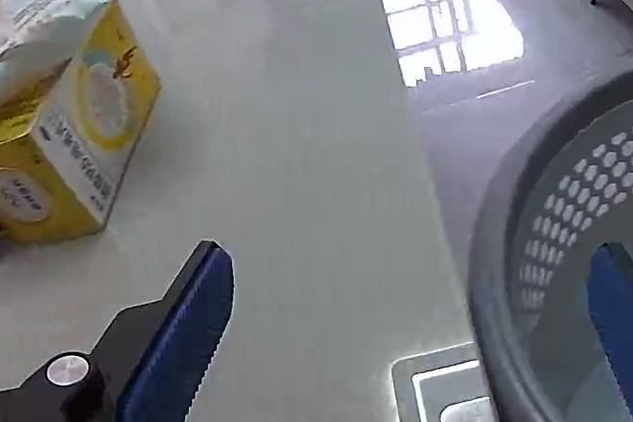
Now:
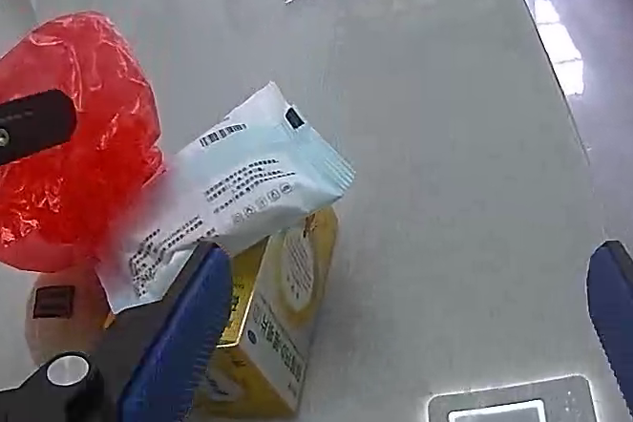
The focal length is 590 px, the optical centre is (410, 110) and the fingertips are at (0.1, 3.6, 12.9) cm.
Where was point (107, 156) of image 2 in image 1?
out of view
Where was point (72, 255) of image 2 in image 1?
out of view
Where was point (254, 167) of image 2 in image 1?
out of view
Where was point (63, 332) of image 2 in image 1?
out of view
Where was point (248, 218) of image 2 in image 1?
[39, 28]
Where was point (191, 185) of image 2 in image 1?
[6, 17]
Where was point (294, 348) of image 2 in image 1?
[99, 167]
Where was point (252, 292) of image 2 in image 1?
[48, 97]
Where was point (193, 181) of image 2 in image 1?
[7, 14]
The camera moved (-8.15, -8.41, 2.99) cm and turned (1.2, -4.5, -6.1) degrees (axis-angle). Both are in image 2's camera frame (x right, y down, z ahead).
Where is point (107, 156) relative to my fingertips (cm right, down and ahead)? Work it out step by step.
In image 1: out of view, so can't triangulate
Estimated depth: about 19.5 cm
Right of the camera: about -11.1 cm
Down from the camera: about 1.7 cm
Offset = (right, down, depth) - fingertips = (-11.1, 1.7, 19.5) - (0.1, 3.6, 12.9) = (-11.2, -1.9, 6.6) cm
Between the fingers? no
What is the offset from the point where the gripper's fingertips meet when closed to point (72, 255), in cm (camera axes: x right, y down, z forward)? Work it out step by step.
In image 1: out of view, so can't triangulate
Estimated depth: about 20.0 cm
Right of the camera: about -13.4 cm
Down from the camera: about 5.7 cm
Offset = (right, down, depth) - fingertips = (-13.4, 5.7, 20.0) - (0.1, 3.6, 12.9) = (-13.5, 2.1, 7.1) cm
Between the fingers? no
